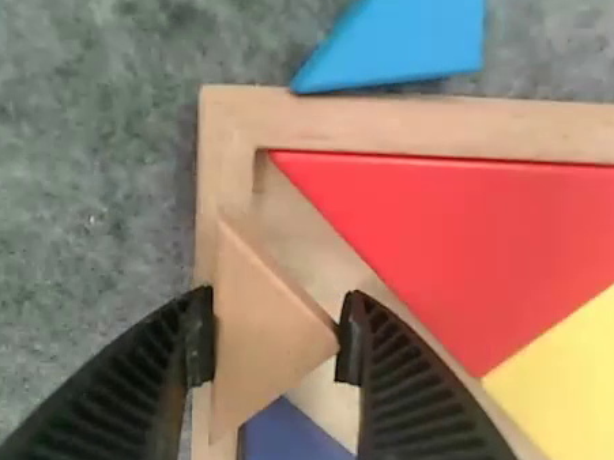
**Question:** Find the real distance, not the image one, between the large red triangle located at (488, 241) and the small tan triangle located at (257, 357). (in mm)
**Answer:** around 50 millimeters

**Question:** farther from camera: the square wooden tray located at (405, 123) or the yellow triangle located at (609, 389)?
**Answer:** the yellow triangle

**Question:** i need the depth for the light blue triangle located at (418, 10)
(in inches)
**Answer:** around 4.1 inches

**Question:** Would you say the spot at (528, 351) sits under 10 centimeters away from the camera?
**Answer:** no

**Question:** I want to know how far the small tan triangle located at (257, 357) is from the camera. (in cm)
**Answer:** around 11.4 centimeters

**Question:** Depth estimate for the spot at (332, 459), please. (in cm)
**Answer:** around 14.4 centimeters

